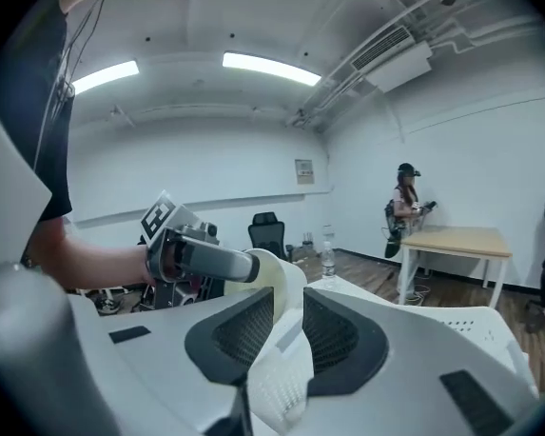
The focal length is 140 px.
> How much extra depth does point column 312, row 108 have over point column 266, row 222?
0.39 meters.
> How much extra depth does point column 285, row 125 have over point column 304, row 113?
0.63 meters.
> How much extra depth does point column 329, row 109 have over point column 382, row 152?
0.70 meters.
